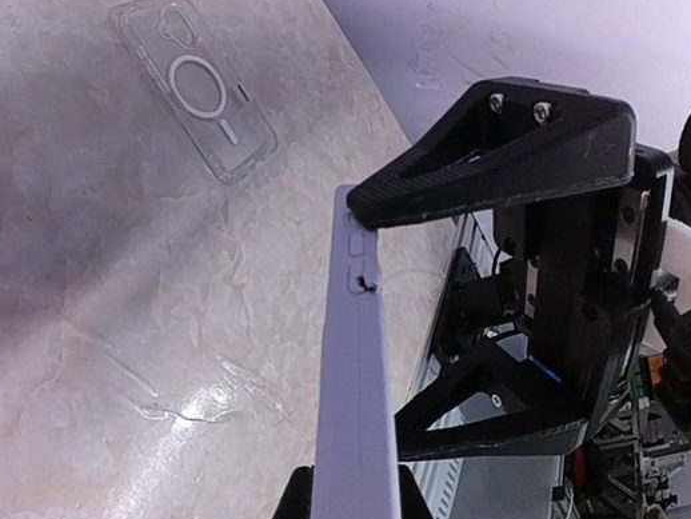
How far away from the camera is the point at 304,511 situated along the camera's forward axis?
0.230 feet

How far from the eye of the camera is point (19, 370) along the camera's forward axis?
178 millimetres

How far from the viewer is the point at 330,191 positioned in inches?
16.94

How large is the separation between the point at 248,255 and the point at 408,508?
0.27 m

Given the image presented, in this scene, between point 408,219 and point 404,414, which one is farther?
point 404,414

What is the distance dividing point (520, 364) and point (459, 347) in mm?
363

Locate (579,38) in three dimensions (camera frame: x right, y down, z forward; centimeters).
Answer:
(31.2, -29.3, 52.6)

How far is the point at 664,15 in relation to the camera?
18.02 inches

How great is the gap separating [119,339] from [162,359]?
2.8cm

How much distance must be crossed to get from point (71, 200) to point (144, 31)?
0.490 ft

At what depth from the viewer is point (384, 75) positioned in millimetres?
653

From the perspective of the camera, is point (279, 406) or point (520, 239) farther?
point (279, 406)

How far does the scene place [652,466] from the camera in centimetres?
279.4

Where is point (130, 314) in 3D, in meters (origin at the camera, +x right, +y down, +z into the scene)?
(-0.117, 0.030, 0.237)

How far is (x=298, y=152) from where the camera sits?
0.41 m

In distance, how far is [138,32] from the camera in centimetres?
28.6

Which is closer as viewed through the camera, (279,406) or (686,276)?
(686,276)
